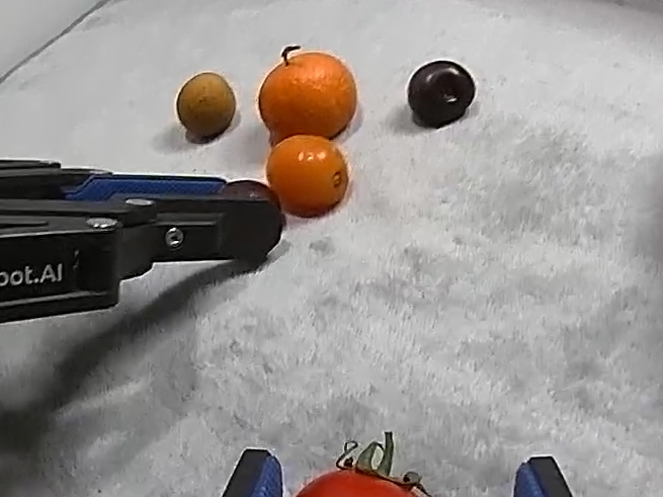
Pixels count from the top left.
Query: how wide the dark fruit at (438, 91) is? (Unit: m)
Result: 0.025 m.
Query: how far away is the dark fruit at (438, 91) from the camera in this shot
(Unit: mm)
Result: 212 mm.
